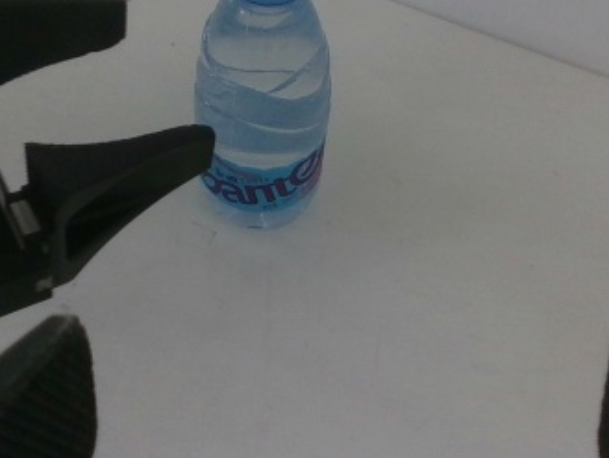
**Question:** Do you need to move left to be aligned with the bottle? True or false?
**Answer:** True.

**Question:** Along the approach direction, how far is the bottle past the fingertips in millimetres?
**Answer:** The bottle: 251 millimetres.

